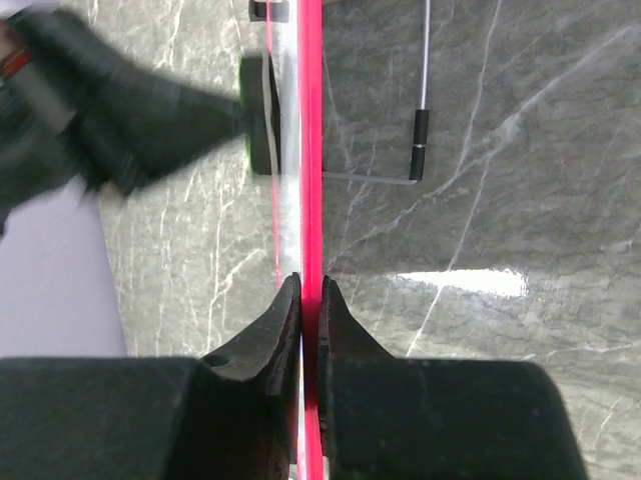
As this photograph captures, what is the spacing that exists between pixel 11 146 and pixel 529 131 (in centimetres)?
31.1

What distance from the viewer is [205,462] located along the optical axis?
0.039 metres

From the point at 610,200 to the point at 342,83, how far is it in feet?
0.741

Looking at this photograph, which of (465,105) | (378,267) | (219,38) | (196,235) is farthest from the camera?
(196,235)

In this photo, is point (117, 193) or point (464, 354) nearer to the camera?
point (117, 193)

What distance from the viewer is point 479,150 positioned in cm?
28.7

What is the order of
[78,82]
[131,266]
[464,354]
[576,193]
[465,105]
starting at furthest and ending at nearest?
[131,266] → [464,354] → [465,105] → [576,193] → [78,82]

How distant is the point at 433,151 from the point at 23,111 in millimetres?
263

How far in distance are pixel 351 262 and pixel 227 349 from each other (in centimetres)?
30.9

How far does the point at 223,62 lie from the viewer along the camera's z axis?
439mm

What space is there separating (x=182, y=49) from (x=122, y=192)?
0.344 metres

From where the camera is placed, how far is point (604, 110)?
0.775 ft

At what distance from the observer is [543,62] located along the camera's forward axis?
25.1 centimetres

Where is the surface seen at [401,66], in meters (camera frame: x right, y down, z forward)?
(0.058, -0.136, 0.311)

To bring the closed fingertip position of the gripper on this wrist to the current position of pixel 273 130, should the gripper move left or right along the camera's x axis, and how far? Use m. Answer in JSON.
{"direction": "left", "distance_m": 0.028}

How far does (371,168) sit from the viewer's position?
0.349m

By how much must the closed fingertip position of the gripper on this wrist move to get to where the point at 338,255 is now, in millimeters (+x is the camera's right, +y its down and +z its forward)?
(15, -1, 244)

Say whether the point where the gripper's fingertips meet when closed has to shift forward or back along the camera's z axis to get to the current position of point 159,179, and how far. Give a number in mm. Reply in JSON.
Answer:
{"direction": "forward", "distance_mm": 82}

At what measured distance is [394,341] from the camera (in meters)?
0.373

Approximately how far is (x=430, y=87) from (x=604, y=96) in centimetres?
11.4

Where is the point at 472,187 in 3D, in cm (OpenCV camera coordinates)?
(10.9, -3.8, 29.6)

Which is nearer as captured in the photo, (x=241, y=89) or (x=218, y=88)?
(x=241, y=89)

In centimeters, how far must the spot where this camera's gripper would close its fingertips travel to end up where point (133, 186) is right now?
13.6

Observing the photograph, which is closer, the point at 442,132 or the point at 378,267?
the point at 442,132

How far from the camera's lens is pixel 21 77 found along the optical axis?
0.185 meters

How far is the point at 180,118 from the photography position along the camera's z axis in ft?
0.740

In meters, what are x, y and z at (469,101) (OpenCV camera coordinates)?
(0.102, -0.099, 0.284)
